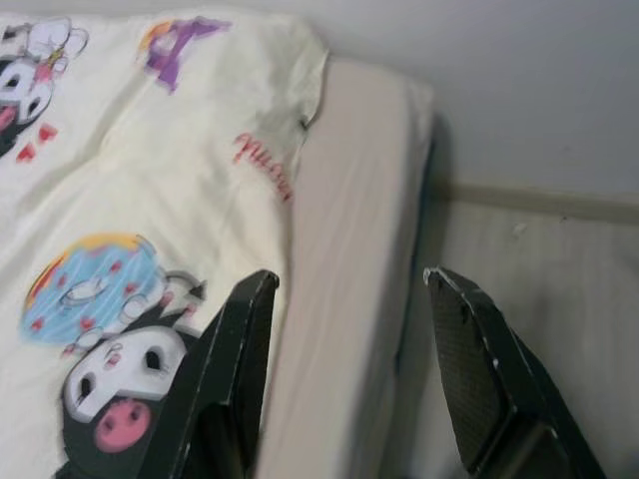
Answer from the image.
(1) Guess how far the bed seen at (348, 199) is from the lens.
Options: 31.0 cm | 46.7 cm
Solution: 46.7 cm
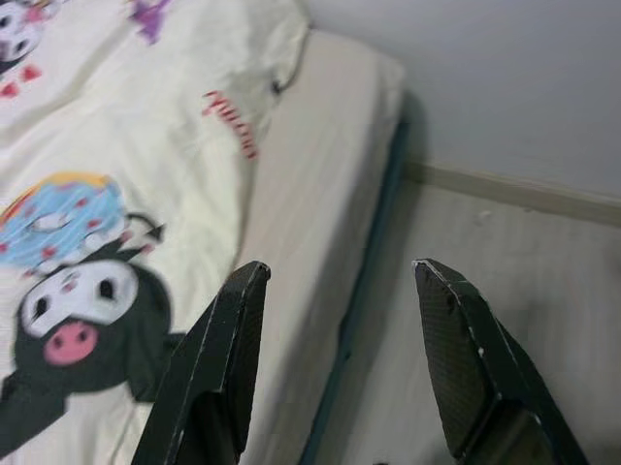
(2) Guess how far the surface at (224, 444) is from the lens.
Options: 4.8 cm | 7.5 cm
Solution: 7.5 cm
